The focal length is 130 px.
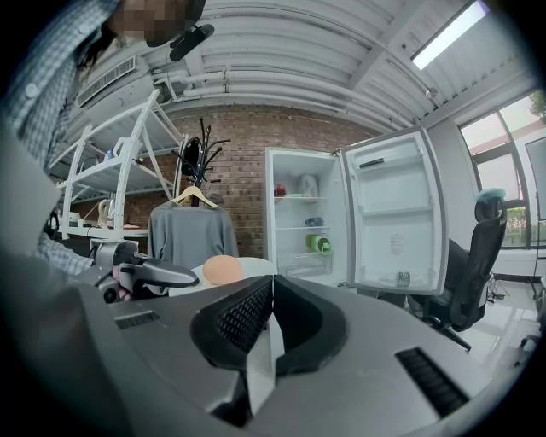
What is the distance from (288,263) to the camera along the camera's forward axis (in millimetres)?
780

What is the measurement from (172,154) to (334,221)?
5.733 feet

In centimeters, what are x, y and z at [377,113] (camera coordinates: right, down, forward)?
(149.1, -145.5, 126.1)

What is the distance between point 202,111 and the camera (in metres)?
1.267

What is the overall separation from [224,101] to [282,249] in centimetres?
190.5

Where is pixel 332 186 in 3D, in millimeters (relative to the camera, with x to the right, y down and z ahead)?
(401, -198, 825)

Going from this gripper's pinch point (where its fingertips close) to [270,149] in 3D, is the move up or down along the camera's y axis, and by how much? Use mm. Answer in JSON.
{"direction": "up", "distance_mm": 434}

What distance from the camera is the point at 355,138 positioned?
1504 mm

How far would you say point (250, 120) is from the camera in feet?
4.355

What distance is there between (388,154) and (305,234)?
85.2 centimetres

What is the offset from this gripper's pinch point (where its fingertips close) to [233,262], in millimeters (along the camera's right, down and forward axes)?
(-48, 12, 64)

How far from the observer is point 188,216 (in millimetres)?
655

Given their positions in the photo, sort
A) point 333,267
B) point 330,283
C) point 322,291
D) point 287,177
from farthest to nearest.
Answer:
point 287,177
point 333,267
point 330,283
point 322,291

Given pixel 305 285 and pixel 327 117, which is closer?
pixel 305 285

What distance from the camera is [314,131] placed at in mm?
1419

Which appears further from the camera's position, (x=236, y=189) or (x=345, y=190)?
(x=236, y=189)

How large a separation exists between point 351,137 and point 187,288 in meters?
2.175

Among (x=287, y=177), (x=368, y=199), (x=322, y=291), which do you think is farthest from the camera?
(x=287, y=177)

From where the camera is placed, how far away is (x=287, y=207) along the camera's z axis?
1.131 metres

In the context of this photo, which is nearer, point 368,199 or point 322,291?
point 322,291

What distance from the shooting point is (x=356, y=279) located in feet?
1.985

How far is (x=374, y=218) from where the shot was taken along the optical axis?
55.9 cm

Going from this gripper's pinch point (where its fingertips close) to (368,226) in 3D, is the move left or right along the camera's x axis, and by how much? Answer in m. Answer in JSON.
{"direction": "right", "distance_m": 0.498}

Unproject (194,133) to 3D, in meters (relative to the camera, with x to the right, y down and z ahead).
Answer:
(-0.920, -0.956, 1.226)

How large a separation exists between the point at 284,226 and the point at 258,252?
355mm

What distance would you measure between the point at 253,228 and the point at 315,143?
1.212 meters

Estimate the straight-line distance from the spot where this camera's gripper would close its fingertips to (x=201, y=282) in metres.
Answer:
0.116
